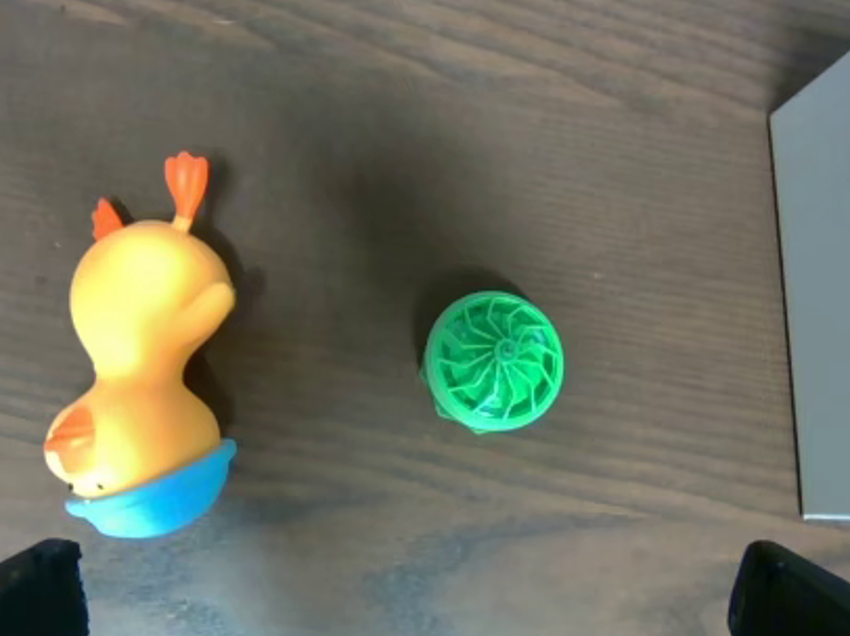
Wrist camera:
To be in line with the yellow duck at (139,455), the fingertips should slide 7.7 centimetres left.
Looking down the gripper's axis, the fingertips are behind the yellow duck by 9.5 centimetres.
